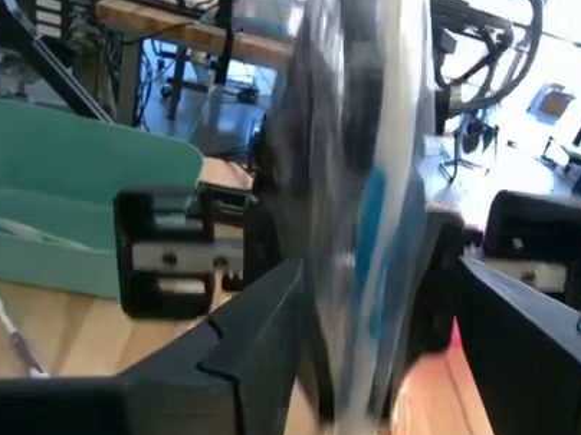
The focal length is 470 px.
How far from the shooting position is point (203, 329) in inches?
2.89

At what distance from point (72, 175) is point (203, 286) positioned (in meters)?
0.474

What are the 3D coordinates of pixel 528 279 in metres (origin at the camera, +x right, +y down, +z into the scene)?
(0.094, 0.025, 0.176)

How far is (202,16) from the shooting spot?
1553mm

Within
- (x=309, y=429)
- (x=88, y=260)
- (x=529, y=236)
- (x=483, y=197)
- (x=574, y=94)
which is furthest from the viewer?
(x=574, y=94)

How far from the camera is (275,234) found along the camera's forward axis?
0.525ft

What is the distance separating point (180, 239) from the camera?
0.193 meters

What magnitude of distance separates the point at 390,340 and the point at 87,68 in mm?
1782

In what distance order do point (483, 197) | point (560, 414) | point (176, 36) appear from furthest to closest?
1. point (483, 197)
2. point (176, 36)
3. point (560, 414)

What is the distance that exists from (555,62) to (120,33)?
3.739 meters

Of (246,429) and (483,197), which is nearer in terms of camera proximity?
(246,429)

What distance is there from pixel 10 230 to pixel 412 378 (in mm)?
479

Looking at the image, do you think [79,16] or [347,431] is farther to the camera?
[79,16]

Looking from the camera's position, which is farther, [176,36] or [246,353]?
[176,36]

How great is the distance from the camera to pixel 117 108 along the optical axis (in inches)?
66.51

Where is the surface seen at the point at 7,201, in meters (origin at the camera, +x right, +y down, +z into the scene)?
(-0.338, -0.020, 0.603)

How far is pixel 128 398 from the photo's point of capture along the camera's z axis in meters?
0.037

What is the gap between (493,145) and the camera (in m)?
3.314

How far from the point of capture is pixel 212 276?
0.661 ft

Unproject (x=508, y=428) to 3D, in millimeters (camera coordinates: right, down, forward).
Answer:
(38, 37, 79)

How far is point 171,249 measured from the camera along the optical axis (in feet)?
0.616

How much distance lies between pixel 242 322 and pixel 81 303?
48.1 cm

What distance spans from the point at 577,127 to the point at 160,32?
3.735m
